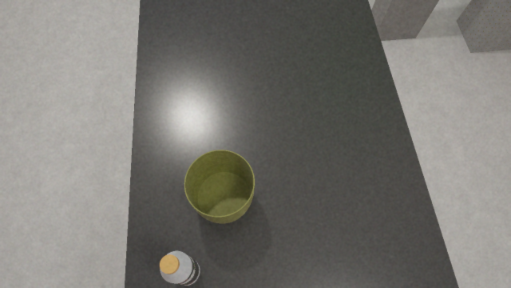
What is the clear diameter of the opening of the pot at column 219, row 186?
135 mm
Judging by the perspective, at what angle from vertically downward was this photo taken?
24 deg
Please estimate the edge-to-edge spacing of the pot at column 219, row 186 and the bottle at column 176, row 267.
77 mm
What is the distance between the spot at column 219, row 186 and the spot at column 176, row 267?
253 mm
